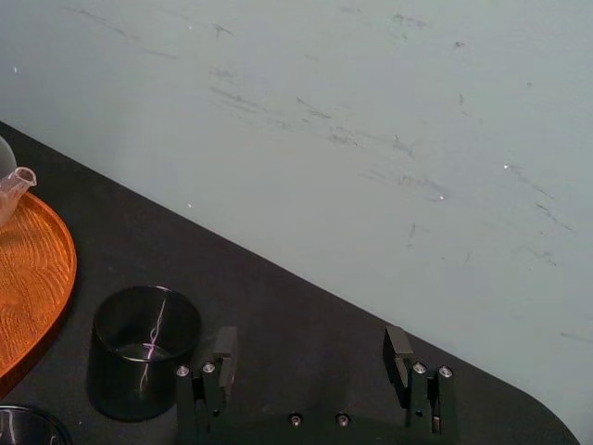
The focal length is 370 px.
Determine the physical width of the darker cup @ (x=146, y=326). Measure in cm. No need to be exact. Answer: Approximately 6 cm
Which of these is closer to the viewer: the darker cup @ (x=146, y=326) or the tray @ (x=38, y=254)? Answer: The darker cup
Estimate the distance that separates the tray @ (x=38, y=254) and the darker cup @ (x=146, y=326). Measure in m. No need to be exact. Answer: Approximately 0.13 m
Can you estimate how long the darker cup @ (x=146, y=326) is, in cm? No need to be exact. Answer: Approximately 8 cm
